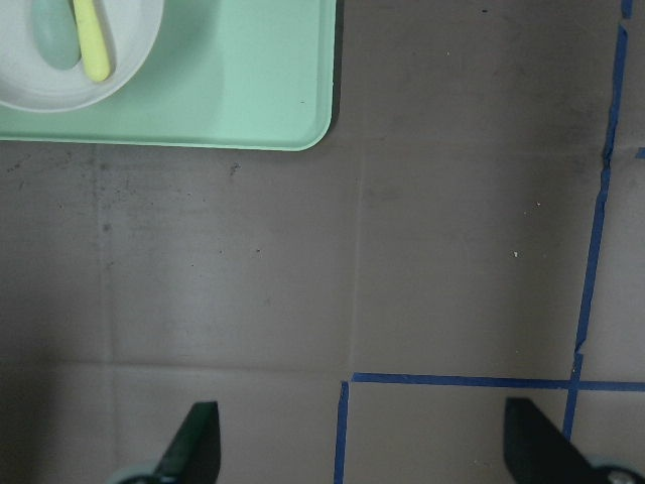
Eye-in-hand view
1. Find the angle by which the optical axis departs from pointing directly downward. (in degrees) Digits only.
11
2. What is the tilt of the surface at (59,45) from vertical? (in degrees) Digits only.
90
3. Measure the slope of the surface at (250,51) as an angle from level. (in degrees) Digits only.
0
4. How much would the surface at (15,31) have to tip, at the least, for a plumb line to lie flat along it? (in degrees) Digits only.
89
